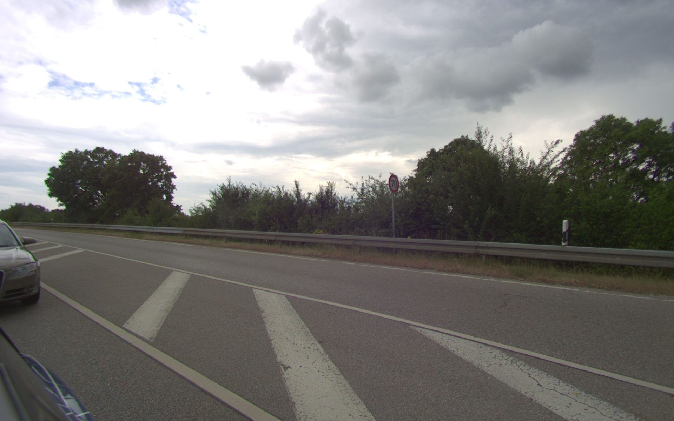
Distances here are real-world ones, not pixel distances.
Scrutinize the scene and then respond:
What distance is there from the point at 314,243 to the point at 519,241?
6687 millimetres

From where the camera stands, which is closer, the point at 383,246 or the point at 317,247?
the point at 383,246

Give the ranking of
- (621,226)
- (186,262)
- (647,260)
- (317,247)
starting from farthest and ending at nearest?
(317,247) > (186,262) > (621,226) > (647,260)

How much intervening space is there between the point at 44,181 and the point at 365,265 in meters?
46.6

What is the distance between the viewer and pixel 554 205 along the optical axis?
30.4ft

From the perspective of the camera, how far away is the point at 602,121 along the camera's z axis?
83.3 feet

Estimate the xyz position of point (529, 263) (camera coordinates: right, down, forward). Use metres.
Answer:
(5.51, 1.46, 9.75)

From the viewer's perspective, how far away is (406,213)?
479 inches

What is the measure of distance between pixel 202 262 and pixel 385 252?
6.08m

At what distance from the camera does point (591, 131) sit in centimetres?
2524

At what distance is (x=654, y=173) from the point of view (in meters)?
23.5

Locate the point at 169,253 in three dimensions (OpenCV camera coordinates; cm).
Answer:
(-617, 164, 1331)

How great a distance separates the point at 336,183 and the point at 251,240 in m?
5.37

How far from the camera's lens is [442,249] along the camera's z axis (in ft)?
31.2

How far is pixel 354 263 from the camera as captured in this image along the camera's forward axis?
10.4 m

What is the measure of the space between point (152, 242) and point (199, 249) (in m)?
6.00

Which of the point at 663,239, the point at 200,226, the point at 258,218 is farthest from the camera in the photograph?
the point at 200,226

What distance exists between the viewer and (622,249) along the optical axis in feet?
27.5

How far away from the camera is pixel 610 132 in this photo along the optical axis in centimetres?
2643

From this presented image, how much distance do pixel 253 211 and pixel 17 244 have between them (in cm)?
1132

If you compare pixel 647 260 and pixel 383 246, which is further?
pixel 383 246

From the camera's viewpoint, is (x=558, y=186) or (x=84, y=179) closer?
(x=558, y=186)

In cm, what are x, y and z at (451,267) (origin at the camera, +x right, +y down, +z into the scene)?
(302, 143, 885)
